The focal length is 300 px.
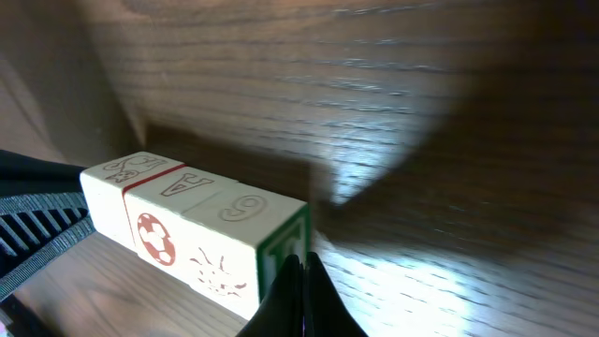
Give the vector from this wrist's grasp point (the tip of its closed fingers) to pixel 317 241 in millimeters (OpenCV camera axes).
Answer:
(8, -9, 12)

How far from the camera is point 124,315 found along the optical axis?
0.240 meters

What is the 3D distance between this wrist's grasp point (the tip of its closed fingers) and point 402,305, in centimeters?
3.6

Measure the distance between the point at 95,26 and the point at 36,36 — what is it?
62 millimetres

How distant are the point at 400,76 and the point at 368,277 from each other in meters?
0.065

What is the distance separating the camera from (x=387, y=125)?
8.1 centimetres

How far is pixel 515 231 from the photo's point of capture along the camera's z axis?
73 mm

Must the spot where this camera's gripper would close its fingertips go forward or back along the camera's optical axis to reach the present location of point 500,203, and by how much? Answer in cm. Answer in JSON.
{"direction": "back", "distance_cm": 2.2}

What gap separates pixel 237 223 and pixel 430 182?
56 mm

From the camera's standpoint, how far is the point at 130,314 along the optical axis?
231mm

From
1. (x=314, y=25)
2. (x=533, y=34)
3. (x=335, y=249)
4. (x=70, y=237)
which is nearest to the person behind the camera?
(x=533, y=34)

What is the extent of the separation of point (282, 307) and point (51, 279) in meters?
0.375

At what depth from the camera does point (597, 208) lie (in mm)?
63

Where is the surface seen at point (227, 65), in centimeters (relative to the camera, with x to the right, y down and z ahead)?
(-2.3, -3.4, 10.2)

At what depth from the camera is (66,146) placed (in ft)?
0.619

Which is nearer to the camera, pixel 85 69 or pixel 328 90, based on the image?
pixel 328 90

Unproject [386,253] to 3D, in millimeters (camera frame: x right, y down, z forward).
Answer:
(28, 27, 94)

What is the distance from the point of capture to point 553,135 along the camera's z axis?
0.063 metres

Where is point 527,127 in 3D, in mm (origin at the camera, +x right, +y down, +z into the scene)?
(50, -9, 65)

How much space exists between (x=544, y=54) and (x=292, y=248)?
0.079 m

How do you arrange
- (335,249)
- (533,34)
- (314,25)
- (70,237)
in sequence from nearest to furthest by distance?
(533,34), (314,25), (335,249), (70,237)

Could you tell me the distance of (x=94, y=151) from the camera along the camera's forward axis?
17.2cm

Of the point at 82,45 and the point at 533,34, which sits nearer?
the point at 533,34

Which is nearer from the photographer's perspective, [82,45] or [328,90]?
[328,90]

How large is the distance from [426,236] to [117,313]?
26.4 cm

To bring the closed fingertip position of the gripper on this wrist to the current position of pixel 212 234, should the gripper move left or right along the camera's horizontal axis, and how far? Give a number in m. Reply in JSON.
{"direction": "left", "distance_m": 0.024}

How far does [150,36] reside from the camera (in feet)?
0.383
